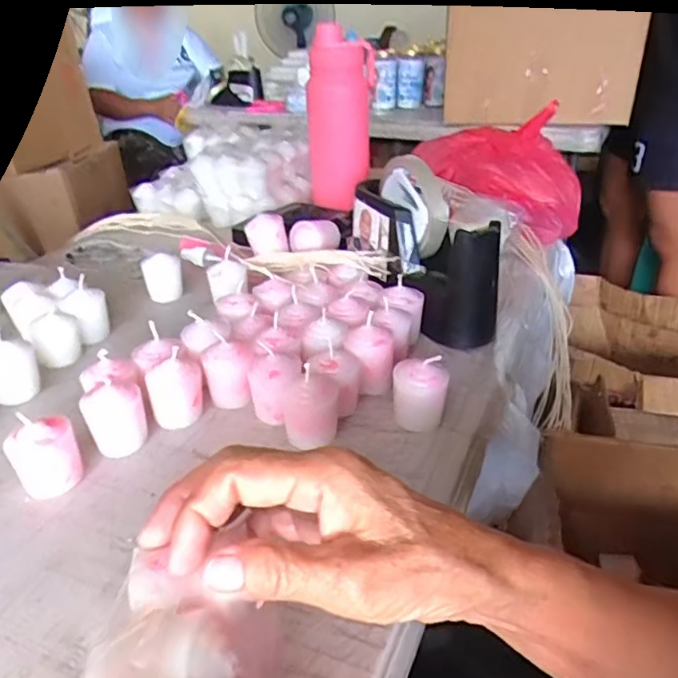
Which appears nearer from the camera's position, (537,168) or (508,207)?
(508,207)

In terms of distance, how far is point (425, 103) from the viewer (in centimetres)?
181.5

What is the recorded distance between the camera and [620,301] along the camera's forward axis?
135.6 centimetres

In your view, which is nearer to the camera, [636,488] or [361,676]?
[361,676]

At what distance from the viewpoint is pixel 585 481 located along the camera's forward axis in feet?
2.283

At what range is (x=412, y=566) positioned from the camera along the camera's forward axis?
0.211 m

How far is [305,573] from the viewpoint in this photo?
0.209 metres

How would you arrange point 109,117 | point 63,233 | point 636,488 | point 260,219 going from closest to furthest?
point 260,219 → point 636,488 → point 63,233 → point 109,117

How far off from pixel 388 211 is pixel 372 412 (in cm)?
19.8

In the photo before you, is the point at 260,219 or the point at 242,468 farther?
the point at 260,219

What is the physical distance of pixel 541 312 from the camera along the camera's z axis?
712 mm

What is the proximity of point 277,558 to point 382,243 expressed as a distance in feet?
1.264

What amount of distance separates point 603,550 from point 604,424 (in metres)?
0.478

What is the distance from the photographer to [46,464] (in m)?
0.359

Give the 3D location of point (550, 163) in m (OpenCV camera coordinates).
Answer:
(0.252, -0.209, 0.699)

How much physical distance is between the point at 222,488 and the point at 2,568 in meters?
0.183

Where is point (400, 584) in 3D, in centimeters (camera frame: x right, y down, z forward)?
(2.2, 8.7, 20.9)

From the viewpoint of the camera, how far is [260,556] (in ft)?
0.696

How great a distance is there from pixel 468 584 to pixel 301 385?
19.1cm

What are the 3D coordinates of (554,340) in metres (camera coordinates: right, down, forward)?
(0.239, 0.002, 0.651)

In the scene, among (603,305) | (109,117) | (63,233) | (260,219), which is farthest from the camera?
(109,117)

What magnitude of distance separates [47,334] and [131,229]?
327mm

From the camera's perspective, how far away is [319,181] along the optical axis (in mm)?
929
